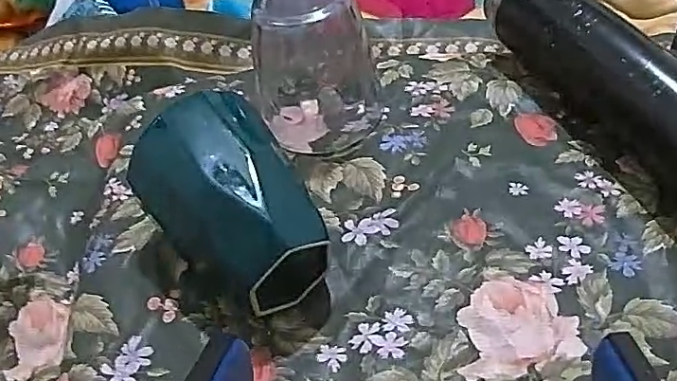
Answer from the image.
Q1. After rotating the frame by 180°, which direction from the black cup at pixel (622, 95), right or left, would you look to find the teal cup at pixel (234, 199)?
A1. right

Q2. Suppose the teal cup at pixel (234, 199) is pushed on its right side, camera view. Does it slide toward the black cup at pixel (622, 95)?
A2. no

